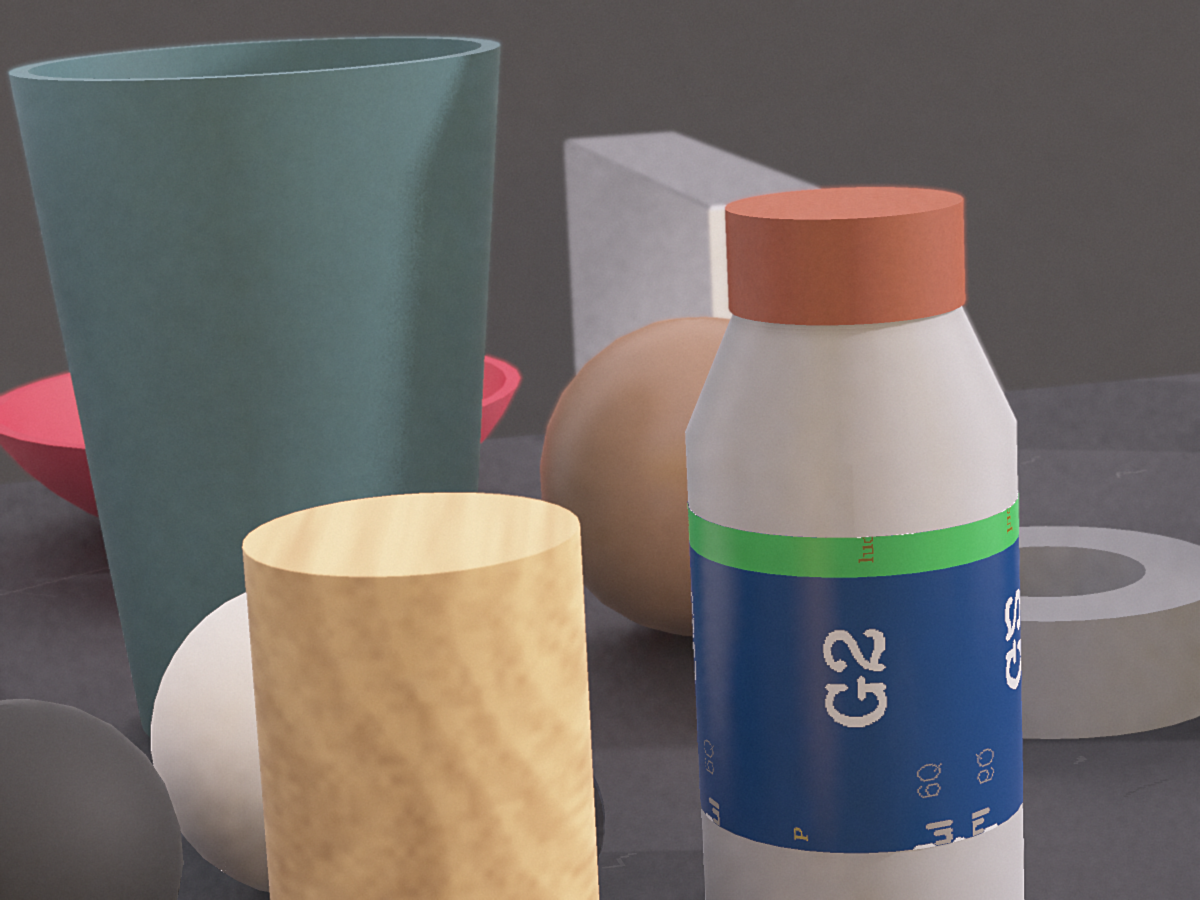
From where the picture was taken, the bottle @ 855,563 is about 33.7 cm away.
From where the picture was taken, the cup @ 261,291 is about 41.4 cm away.
From where the picture was taken, the point at 233,832 is about 36.2 cm away.
From where the picture was taken, the point at 910,784 is about 34.3 cm away.
From where the picture was taken, the point at 508,75 is about 396.6 cm away.
From where the picture was taken, the point at 253,249 is about 41.2 cm away.
